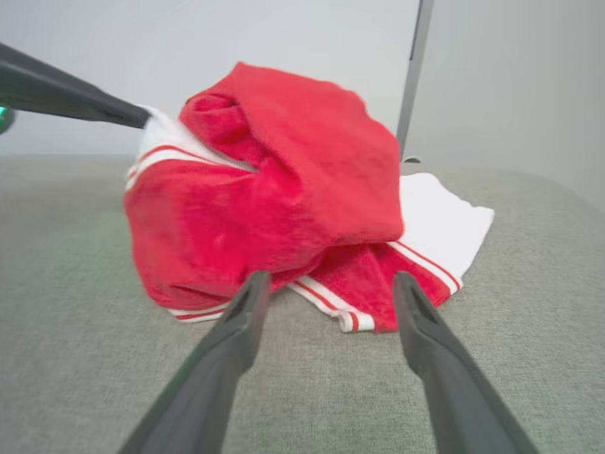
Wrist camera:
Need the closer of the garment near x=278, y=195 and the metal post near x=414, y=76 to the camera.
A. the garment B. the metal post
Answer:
A
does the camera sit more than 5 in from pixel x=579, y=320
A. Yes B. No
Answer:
A
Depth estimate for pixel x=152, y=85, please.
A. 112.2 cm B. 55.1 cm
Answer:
B
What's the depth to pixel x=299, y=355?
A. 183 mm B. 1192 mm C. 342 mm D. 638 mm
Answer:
A
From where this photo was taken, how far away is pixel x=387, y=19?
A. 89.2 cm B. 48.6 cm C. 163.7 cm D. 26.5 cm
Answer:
B
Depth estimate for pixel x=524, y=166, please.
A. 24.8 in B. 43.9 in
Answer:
A
